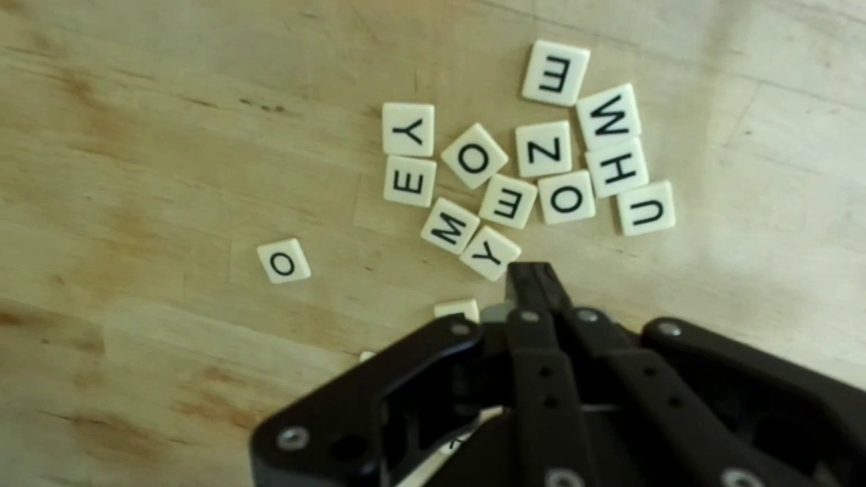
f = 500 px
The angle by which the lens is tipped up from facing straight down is 28°.
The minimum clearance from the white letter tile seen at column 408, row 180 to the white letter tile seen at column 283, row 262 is 0.046 metres.
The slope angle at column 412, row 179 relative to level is 1°.
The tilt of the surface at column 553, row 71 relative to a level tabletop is 3°.
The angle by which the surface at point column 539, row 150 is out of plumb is 90°.
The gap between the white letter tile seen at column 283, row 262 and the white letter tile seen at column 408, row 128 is 0.058 metres.
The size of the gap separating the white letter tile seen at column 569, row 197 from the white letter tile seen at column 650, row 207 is 0.009 metres.
